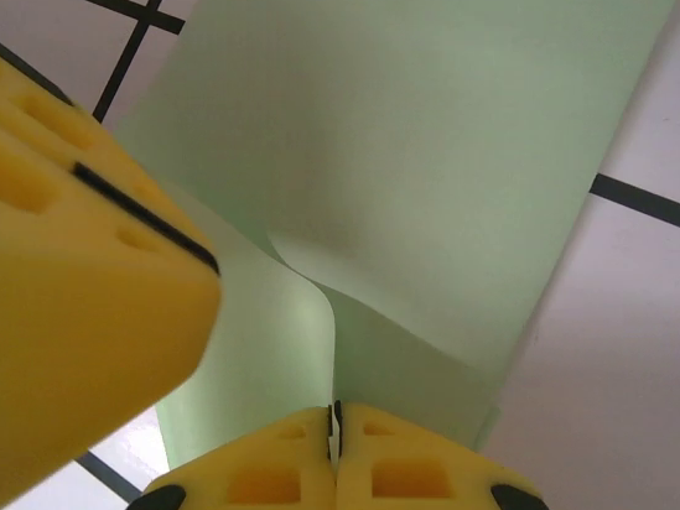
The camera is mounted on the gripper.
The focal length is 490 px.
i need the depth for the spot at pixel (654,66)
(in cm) 9.0 centimetres
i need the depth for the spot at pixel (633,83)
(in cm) 9.1 centimetres
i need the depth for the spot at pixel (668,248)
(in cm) 8.6 centimetres
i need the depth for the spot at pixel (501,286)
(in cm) 9.2 centimetres
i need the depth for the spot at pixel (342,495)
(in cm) 6.1 centimetres
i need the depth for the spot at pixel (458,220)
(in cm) 9.5 centimetres
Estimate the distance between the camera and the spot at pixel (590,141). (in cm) 9.1 centimetres
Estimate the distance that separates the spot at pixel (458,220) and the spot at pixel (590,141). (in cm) 2.8 centimetres
